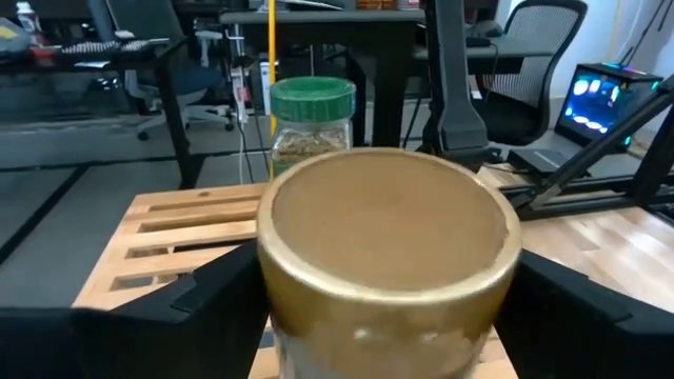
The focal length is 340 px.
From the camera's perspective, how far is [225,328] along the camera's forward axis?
2.73 inches

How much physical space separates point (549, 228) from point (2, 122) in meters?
3.58

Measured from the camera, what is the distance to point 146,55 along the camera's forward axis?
1.39m

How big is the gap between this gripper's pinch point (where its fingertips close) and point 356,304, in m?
0.05

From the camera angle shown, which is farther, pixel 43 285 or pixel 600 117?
pixel 600 117

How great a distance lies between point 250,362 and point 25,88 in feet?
11.91

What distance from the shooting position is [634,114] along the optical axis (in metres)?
0.48

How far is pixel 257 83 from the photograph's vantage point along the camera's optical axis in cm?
273.7

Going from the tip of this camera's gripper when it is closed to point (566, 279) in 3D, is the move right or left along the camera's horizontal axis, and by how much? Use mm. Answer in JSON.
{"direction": "right", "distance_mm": 38}

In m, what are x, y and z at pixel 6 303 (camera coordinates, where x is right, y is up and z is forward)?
(-1.207, -0.403, 1.224)

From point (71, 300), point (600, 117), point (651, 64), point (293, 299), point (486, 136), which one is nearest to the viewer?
point (293, 299)

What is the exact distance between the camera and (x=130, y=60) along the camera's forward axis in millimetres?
1332

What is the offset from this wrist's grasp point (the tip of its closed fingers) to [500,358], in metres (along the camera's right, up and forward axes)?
(0.067, -0.060, 0.052)

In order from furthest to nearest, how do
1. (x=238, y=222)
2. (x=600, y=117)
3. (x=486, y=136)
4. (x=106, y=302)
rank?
(x=600, y=117), (x=486, y=136), (x=238, y=222), (x=106, y=302)

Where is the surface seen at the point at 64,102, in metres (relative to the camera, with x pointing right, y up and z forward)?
(-2.235, 0.730, 2.733)

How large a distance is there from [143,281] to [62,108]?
11.022ft

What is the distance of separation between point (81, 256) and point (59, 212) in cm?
44.0

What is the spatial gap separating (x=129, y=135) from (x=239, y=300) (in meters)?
2.95

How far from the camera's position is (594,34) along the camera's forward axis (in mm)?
2417

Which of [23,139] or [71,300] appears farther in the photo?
[23,139]

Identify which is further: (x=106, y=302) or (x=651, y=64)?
(x=651, y=64)

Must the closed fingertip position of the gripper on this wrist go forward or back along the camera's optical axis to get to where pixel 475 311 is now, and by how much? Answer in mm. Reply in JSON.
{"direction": "back", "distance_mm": 45}

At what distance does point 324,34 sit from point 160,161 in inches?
71.62

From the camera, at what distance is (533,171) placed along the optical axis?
0.61 metres

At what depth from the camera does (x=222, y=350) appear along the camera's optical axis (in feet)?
0.22

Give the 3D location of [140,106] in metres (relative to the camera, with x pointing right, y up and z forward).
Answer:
(-1.578, 0.678, 2.672)

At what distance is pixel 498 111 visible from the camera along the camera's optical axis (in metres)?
1.74
